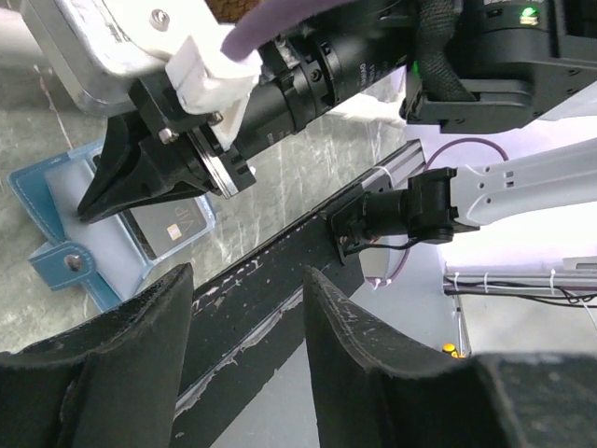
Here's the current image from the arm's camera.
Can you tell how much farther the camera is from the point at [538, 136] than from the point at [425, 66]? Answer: 50.4cm.
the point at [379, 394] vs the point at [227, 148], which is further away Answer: The point at [227, 148].
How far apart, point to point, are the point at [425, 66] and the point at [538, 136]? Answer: 60.9cm.
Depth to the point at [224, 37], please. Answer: 9.5cm.
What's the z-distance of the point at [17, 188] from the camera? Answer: 21.4cm.
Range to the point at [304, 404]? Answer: 44.6cm.
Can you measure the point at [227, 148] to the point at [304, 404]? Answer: 36.7cm.
